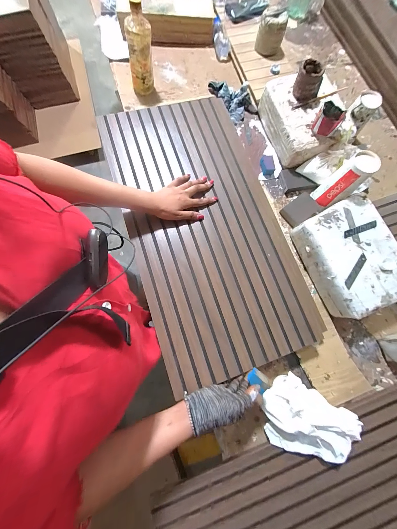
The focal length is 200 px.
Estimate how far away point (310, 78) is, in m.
0.533
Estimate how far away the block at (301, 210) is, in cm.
61.6
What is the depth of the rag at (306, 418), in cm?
44.1
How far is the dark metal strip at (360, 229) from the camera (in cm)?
49.8
